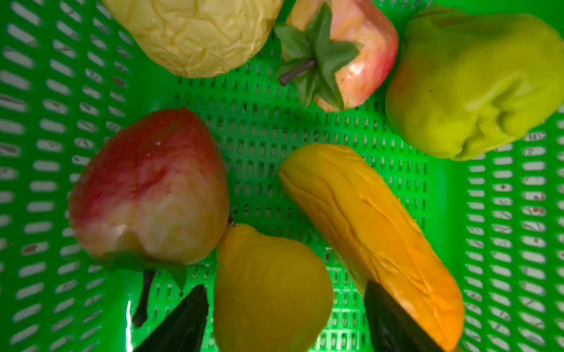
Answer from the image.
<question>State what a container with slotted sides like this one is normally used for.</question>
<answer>Holding or carrying items such as produce</answer>
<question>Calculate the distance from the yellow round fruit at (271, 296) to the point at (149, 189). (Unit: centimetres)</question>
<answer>Around 5.9 cm.</answer>
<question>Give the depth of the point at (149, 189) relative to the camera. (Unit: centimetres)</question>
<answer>Around 7.7 cm.</answer>
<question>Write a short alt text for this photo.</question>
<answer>Several colorful artificial-looking fruits and vegetables lie in a green plastic basket, with dark gripper tips at the bottom edge.</answer>
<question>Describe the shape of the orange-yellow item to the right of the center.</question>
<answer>Long and rounded, like a cylinder</answer>
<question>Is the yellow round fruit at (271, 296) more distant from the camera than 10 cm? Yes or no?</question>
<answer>No.</answer>
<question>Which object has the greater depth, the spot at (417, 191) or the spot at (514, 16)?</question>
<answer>The spot at (417, 191).</answer>
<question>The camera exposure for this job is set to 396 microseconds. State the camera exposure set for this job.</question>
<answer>The camera exposure is set to 396 microseconds.</answer>
